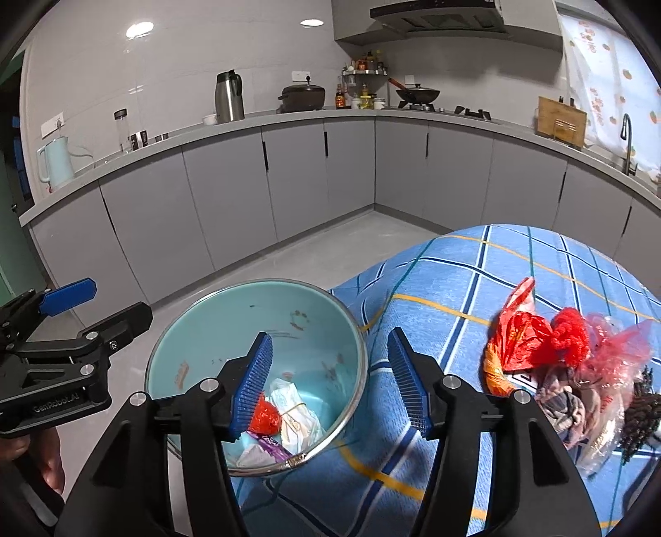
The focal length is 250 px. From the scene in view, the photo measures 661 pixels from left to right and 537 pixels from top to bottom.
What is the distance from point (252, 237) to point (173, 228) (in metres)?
0.435

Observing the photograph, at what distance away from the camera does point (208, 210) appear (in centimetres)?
107.3

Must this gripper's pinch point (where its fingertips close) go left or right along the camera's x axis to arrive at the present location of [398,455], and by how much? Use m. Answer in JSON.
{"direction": "right", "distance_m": 0.041}

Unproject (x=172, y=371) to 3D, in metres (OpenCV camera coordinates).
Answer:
(-0.172, 0.112, 0.230)

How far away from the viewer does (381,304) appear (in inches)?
11.05

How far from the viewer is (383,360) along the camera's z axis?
191 mm

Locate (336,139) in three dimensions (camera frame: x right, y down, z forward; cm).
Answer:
(6.0, -78.1, 137.6)

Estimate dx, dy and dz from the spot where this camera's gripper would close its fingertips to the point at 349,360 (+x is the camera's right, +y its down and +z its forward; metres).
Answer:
(0.022, 0.054, 0.119)

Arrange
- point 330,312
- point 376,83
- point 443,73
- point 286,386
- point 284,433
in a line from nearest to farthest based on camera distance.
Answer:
1. point 330,312
2. point 284,433
3. point 286,386
4. point 443,73
5. point 376,83

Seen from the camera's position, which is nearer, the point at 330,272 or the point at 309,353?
the point at 309,353

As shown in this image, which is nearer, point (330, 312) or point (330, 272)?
point (330, 312)

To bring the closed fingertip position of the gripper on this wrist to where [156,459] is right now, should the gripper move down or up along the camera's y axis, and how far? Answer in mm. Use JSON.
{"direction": "down", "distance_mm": 19}

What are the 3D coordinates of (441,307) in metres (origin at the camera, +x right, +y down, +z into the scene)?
(0.108, 0.034, 0.222)

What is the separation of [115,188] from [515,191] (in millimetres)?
1859

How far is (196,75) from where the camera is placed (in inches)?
42.78

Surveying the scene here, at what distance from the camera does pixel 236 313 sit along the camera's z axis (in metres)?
0.310

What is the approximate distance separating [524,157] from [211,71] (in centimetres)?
187.9

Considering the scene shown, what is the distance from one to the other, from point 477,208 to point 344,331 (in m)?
1.382

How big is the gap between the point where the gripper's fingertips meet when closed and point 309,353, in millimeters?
227

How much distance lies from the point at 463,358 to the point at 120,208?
1.173 metres

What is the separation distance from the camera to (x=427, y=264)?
0.285m

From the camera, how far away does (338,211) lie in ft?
5.423

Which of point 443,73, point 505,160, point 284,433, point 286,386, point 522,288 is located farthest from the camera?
point 443,73

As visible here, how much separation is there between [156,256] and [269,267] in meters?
0.617

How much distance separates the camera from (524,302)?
17.4cm

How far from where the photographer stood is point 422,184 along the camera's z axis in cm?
147.7

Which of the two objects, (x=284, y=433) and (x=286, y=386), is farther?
(x=286, y=386)
